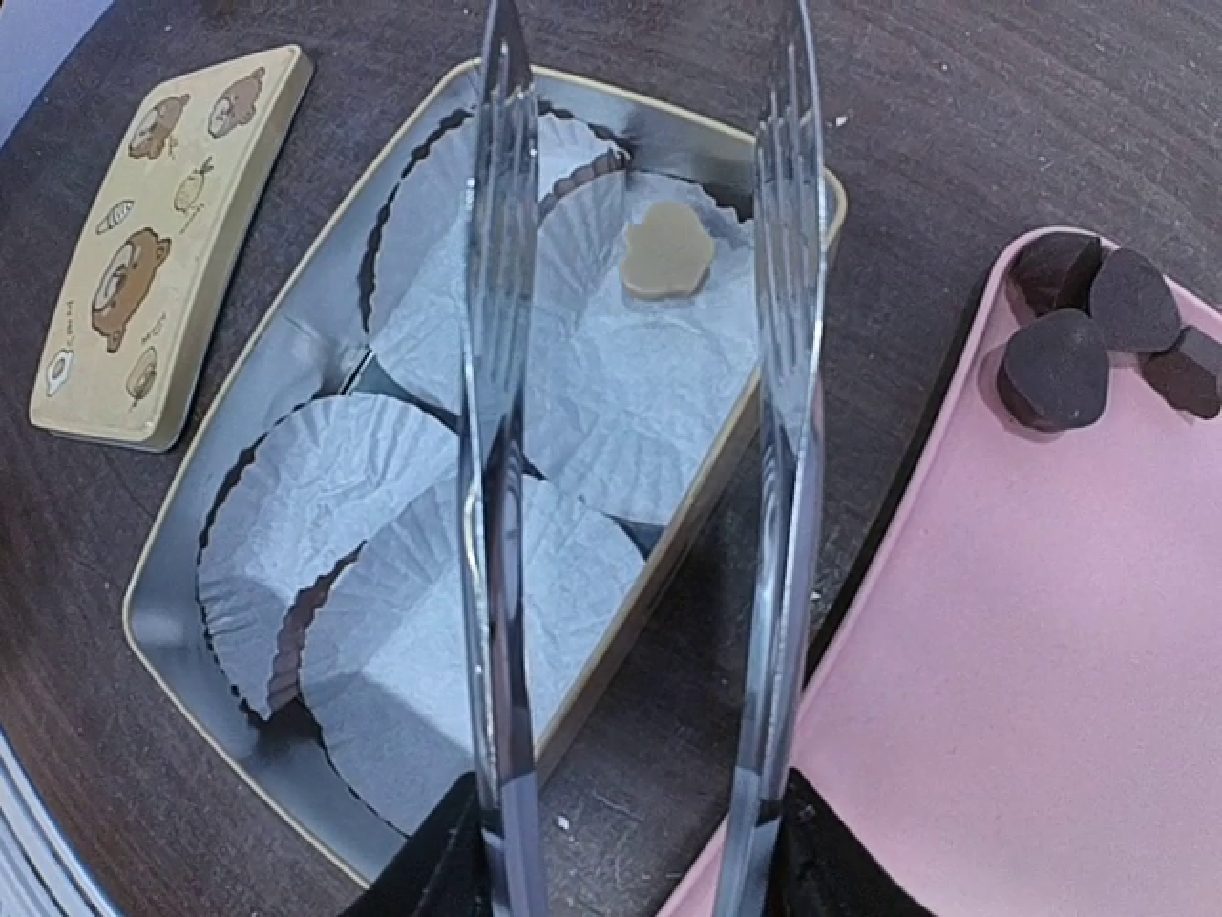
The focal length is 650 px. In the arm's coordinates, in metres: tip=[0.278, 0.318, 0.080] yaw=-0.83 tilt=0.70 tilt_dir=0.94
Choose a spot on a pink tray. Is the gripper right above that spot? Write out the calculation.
Pink tray: pixel (1012, 715)
Going straight down, the gripper lands at: (673, 733)
Error right in the picture: about 0.091 m
Error up in the picture: about -0.003 m
Picture right, in the arm's axes = (cos(yaw), sin(yaw)) = (cos(-0.83), sin(-0.83)) = (0.675, -0.738)
Picture up, in the arm's axes = (-sin(yaw), cos(yaw)) = (0.738, 0.675)
Move = error right * picture right + error up * picture up = 0.091 * (0.675, -0.738) + (-0.003) * (0.738, 0.675) = (0.059, -0.069) m
New position = tip + move = (0.278, 0.318) + (0.059, -0.069) = (0.337, 0.249) m
Length of the move = sqrt(0.059^2 + (-0.069)^2) = 0.091 m
Lined up (within 0.02 m)? 0.091 >= 0.02, so no
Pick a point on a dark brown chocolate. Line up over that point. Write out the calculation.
Dark brown chocolate: pixel (1135, 310)
Going straight down, the gripper lands at: (673, 733)
Error right in the picture: about 0.138 m
Error up in the picture: about 0.101 m
Picture right, in the arm's axes = (cos(yaw), sin(yaw)) = (cos(-0.83), sin(-0.83)) = (0.675, -0.738)
Picture up, in the arm's axes = (-sin(yaw), cos(yaw)) = (0.738, 0.675)
Move = error right * picture right + error up * picture up = 0.138 * (0.675, -0.738) + 0.101 * (0.738, 0.675) = (0.168, -0.034) m
New position = tip + move = (0.278, 0.318) + (0.168, -0.034) = (0.446, 0.284) m
Length of the move = sqrt(0.168^2 + (-0.034)^2) = 0.171 m
Lined up before moving (within 0.02 m)? 0.171 >= 0.02, so no
